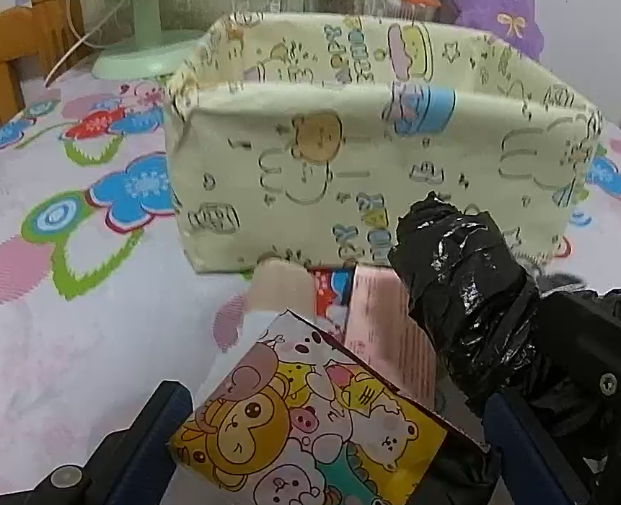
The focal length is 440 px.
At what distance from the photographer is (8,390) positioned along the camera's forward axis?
161mm

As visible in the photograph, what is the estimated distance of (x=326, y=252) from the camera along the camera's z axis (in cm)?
21.0

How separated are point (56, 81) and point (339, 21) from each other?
1.377 ft

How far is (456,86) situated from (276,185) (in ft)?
0.625

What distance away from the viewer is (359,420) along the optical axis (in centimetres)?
9.8

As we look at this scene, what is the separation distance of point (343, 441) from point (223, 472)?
1.11 inches

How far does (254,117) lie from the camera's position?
15.9 centimetres

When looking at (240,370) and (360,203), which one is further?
(360,203)

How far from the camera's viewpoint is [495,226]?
0.138 meters

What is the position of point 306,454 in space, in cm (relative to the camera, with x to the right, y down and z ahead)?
(-0.1, 4.5, 9.2)

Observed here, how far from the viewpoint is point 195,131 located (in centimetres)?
16.0

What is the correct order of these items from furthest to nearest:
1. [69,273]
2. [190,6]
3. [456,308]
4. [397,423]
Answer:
[190,6] > [69,273] > [456,308] > [397,423]

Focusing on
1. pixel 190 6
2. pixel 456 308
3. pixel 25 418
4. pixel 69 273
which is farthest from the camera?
pixel 190 6

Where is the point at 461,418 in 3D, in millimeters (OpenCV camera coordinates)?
(60, 66, 161)

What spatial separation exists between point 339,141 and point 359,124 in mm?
11

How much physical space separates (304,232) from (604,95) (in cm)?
80.9

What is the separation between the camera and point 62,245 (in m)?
0.238

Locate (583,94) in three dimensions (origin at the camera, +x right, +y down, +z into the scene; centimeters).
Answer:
(51.3, -30.8, 68.8)

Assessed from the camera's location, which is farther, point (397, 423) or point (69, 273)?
point (69, 273)

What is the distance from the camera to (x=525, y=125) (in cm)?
16.6

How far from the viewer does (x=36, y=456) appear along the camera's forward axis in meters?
0.141

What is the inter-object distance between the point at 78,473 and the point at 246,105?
130mm

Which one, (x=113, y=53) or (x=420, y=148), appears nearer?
(x=420, y=148)
